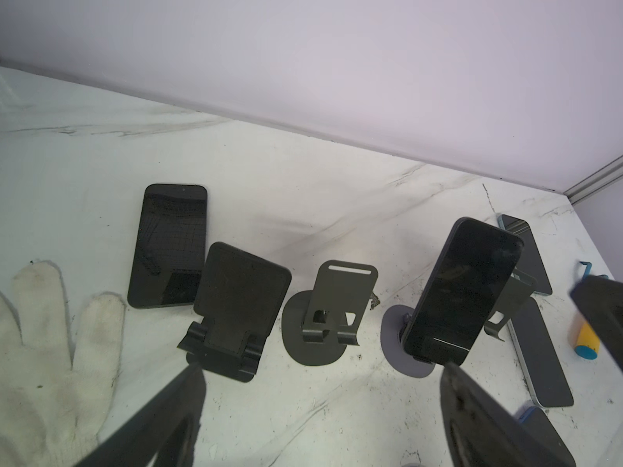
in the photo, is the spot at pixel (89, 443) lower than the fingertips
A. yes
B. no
A
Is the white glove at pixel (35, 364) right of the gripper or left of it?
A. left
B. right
A
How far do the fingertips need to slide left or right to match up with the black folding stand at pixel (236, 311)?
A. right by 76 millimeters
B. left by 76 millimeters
B
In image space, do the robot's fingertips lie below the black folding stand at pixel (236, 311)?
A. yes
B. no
A
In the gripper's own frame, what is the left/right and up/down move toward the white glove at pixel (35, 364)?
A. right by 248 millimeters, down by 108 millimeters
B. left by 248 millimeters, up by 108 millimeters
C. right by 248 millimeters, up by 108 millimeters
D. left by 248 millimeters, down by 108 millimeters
D
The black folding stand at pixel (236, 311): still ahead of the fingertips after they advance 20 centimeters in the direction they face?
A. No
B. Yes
A
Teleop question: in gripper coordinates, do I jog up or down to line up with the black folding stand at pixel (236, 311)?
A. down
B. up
A
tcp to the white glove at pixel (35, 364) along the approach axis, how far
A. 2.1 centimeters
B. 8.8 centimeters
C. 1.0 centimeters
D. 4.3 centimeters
B
